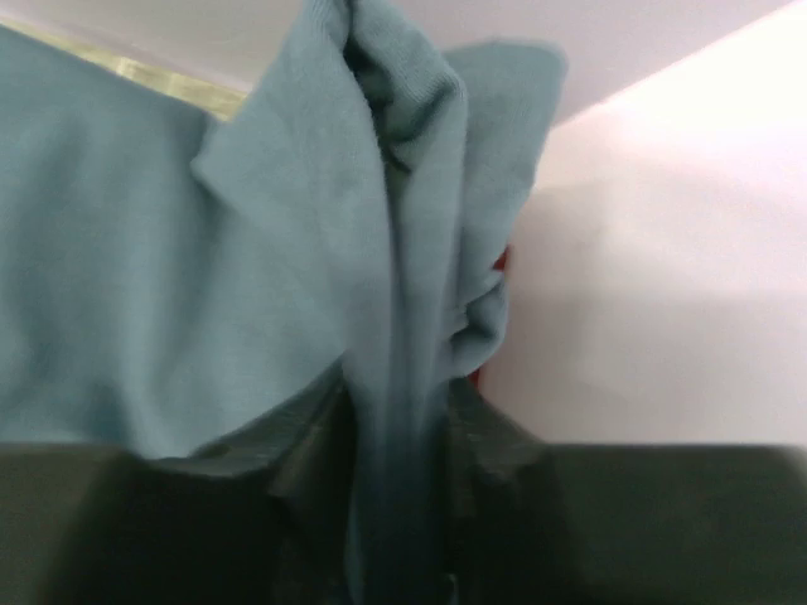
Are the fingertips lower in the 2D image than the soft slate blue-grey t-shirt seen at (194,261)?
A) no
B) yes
B) yes
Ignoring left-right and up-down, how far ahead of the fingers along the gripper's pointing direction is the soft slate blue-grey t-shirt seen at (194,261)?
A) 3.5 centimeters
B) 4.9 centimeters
B) 4.9 centimeters
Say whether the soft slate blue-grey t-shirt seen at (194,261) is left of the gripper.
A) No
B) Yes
B) Yes
